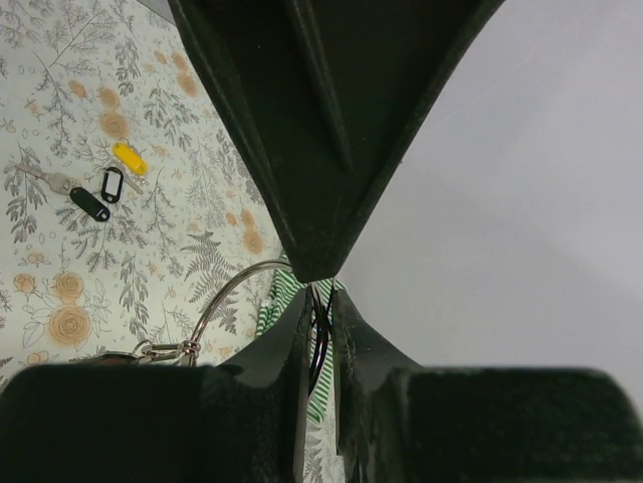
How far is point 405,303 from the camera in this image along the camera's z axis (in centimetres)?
77.4

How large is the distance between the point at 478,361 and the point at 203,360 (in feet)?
1.523

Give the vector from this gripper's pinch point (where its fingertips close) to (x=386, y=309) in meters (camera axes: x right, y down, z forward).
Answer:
(0.124, 0.109, 0.646)

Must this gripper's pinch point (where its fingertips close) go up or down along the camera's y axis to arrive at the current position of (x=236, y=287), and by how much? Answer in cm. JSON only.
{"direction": "down", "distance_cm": 4.4}

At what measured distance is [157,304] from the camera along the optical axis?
481 mm

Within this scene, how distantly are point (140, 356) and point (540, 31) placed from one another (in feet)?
2.695

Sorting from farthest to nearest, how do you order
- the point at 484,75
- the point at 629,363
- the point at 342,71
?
the point at 484,75 > the point at 629,363 > the point at 342,71

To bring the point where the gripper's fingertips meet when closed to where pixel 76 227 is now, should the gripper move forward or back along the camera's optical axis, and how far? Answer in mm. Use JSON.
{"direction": "forward", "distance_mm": 278}

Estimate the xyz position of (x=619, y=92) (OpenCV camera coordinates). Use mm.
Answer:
(467, -244, 617)

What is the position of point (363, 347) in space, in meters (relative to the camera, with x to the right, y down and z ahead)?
(0.009, 0.023, 0.089)

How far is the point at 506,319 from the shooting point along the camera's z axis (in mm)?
668

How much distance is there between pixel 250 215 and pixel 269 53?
23.54 inches

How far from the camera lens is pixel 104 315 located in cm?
42.4

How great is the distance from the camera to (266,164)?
0.323ft

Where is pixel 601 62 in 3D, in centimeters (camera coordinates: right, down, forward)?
(45.2, -29.9, 63.6)

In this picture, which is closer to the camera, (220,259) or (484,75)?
(220,259)

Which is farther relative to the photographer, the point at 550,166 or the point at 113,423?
the point at 550,166

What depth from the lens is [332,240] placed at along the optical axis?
0.108 m

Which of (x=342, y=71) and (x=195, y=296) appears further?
(x=195, y=296)

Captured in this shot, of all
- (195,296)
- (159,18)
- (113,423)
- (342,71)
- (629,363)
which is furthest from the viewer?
(159,18)

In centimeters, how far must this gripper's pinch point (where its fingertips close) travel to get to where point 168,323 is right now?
39.4

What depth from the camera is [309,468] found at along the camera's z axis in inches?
24.09

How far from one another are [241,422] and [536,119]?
0.776 meters

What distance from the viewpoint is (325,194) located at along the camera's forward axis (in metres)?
0.102

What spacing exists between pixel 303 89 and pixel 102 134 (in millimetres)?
492

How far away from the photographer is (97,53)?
0.516 m
